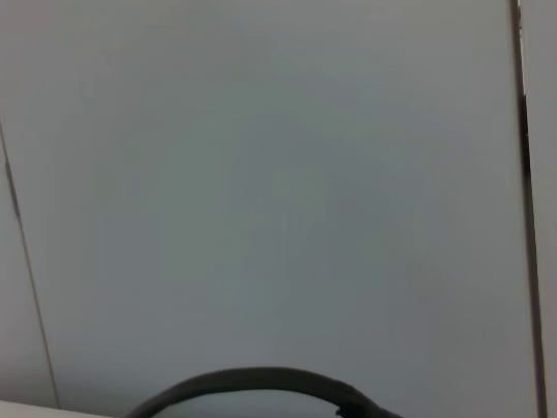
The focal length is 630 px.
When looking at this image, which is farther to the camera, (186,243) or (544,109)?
(186,243)

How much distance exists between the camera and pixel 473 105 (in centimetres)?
33.5

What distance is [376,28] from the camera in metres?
0.349

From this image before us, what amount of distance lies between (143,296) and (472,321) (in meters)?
0.244

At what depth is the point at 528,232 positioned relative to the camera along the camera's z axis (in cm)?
33.8

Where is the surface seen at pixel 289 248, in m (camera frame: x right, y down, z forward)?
(0.007, 0.026, 0.410)

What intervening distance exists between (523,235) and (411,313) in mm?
82

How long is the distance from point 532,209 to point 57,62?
0.344 meters

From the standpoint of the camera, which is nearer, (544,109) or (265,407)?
(544,109)

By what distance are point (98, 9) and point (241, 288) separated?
0.218 metres

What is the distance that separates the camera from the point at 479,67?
1.080 ft

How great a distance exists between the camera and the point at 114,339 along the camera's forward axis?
508 mm

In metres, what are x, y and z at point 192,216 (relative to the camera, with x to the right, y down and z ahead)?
(-0.061, 0.005, 0.441)

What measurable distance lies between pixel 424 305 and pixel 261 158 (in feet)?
0.445

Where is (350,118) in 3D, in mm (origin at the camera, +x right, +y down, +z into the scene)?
(42, -53, 369)

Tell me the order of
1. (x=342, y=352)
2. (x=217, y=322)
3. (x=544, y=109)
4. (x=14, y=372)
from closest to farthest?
(x=544, y=109) < (x=342, y=352) < (x=217, y=322) < (x=14, y=372)

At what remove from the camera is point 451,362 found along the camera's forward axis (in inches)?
14.93

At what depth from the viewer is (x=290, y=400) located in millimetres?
440

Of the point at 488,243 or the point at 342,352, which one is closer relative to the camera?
the point at 488,243

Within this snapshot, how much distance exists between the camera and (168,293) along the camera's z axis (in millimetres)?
468

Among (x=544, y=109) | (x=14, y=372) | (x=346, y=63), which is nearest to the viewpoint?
(x=544, y=109)

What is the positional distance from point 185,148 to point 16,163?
167mm

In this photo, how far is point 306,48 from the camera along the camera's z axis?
0.370m
